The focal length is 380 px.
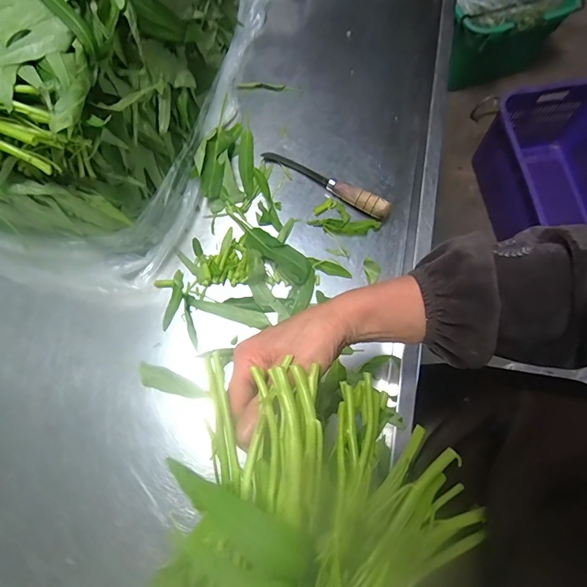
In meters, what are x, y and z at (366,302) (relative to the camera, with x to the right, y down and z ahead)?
(0.057, 0.007, 0.300)

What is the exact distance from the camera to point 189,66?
20.42 inches

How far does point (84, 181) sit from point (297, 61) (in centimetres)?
42.1

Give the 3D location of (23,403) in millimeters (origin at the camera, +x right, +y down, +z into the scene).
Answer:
(-352, 143, 496)

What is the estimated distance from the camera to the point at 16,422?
0.49m

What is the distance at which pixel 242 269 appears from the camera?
513 mm

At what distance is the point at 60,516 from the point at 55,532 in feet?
0.06

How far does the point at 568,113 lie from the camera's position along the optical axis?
4.558ft

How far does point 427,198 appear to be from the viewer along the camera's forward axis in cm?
53.5

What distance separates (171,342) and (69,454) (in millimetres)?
182

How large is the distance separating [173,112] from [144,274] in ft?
0.70

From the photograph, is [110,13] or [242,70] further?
[242,70]

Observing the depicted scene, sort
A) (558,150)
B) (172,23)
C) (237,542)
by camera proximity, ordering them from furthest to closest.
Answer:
(558,150) → (172,23) → (237,542)

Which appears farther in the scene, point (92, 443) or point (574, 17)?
point (574, 17)

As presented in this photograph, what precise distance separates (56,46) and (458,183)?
4.913 ft

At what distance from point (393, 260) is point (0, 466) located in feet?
1.90

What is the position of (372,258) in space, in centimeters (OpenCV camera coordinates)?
(11.2, -4.9, 53.9)

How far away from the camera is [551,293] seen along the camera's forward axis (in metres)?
0.28

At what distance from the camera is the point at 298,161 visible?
23.20 inches

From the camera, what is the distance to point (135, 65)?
42.4cm

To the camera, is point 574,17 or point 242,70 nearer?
point 242,70

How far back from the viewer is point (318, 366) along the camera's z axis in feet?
0.91

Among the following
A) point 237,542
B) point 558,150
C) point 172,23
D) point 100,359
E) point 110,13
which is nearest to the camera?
point 237,542
